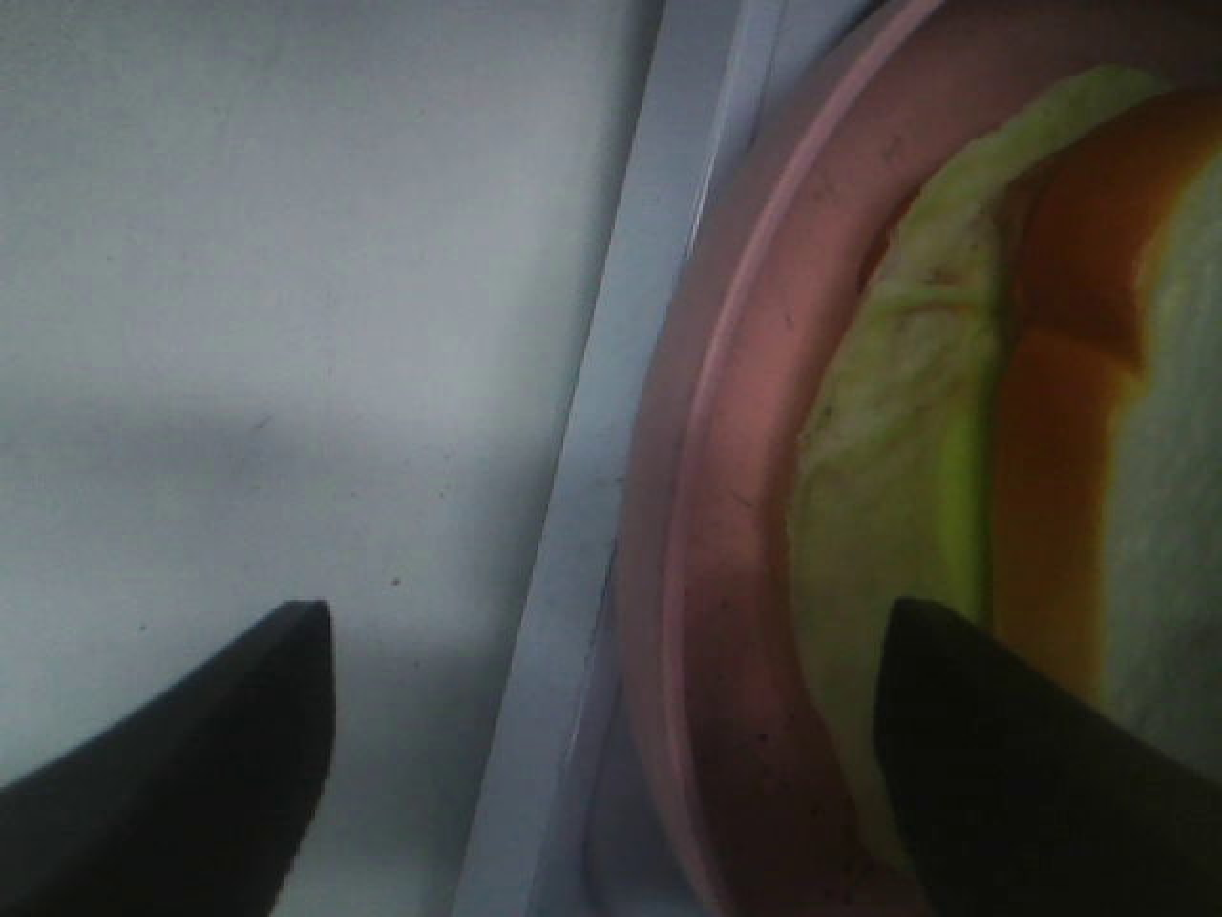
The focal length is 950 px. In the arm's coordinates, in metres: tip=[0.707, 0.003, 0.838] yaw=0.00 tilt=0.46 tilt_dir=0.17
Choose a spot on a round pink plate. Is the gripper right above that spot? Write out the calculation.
Round pink plate: pixel (739, 763)
Where the gripper would land: (410, 462)
Offset right in the picture: about 0.034 m
Offset up in the picture: about -0.036 m
Picture right, in the arm's axes = (cos(yaw), sin(yaw)) = (cos(0.00), sin(0.00)) = (1.000, 0.000)
Picture up, in the arm's axes = (-sin(yaw), cos(yaw)) = (0.000, 1.000)
Move = offset right * picture right + offset up * picture up = 0.034 * (1.000, 0.000) + (-0.036) * (0.000, 1.000) = (0.034, -0.036) m
Target = tip + move = (0.707, 0.003) + (0.034, -0.036) = (0.741, -0.033) m
Length of the move = sqrt(0.034^2 + (-0.036)^2) = 0.050 m
Lined up (within 0.02 m)? 0.050 >= 0.02, so no
